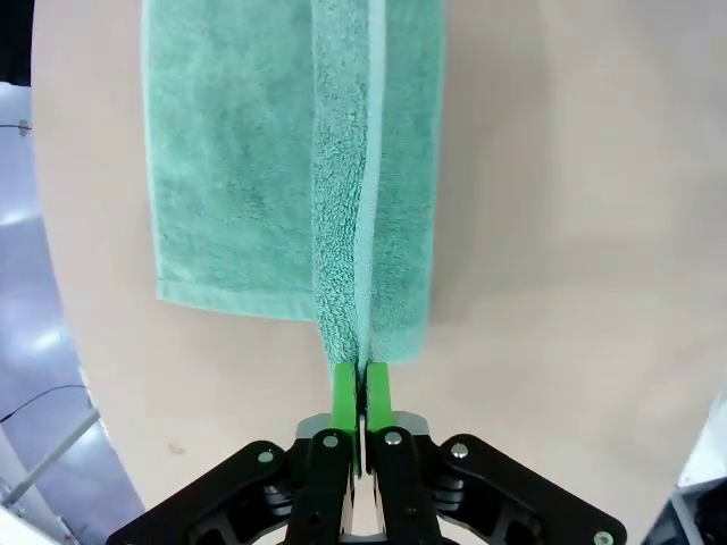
Operator: Between the surface at (91, 387) and the surface at (46, 510), what's the distance? Tell me briefly.
Robot: It's about 3.688 m.
Operator: Find the depth of the surface at (91, 387). Tell me briefly.
Robot: Roughly 0.357 m.
Operator: What's the depth to the surface at (570, 484)? Tell me briefly.
Robot: It's about 0.294 m away.
Operator: What depth does the camera see the surface at (407, 98) at? Tell me briefly.
Robot: It's roughly 0.211 m from the lens.
